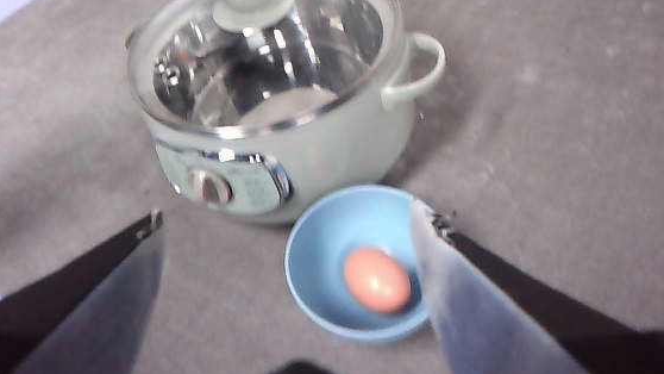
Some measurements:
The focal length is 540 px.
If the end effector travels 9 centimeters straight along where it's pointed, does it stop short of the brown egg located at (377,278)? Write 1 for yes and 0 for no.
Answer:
1
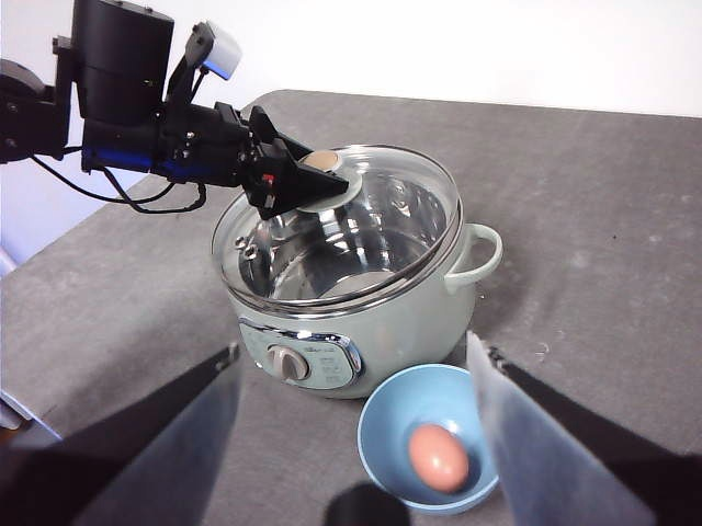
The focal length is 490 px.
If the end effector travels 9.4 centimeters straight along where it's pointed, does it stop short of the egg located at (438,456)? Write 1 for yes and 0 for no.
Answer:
1
